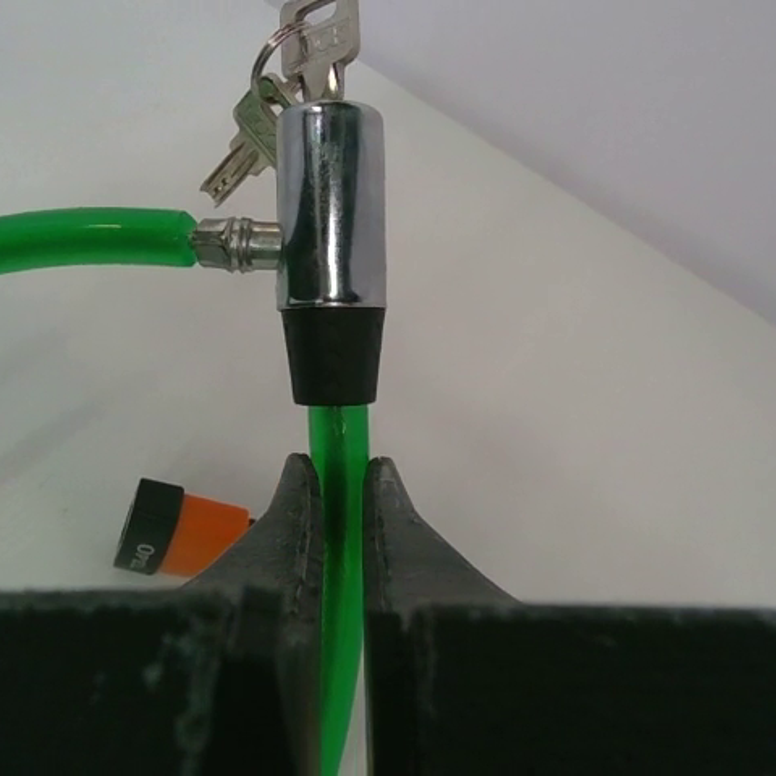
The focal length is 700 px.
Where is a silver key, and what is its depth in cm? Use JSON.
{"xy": [324, 47], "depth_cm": 12.1}
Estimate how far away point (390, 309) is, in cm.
41.6
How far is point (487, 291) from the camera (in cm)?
45.8
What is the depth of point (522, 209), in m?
0.537
